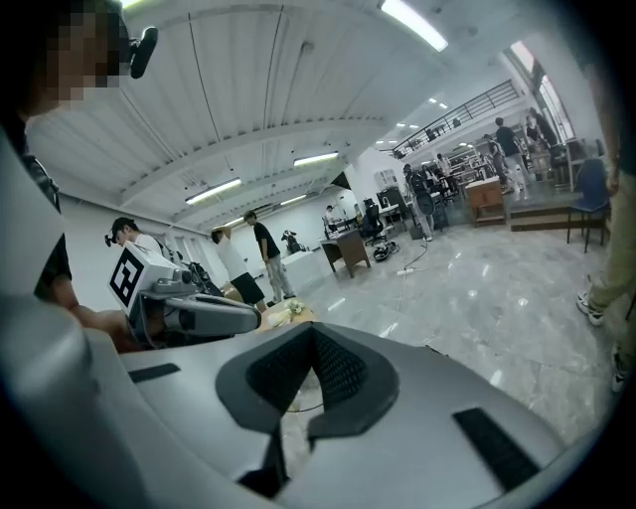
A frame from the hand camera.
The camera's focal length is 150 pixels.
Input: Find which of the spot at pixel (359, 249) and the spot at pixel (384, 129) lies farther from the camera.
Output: the spot at pixel (384, 129)
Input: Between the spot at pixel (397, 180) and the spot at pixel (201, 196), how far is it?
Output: approx. 5.69 meters
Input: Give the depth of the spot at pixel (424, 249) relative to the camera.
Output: approx. 2.28 meters
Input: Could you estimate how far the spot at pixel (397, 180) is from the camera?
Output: approx. 4.57 meters
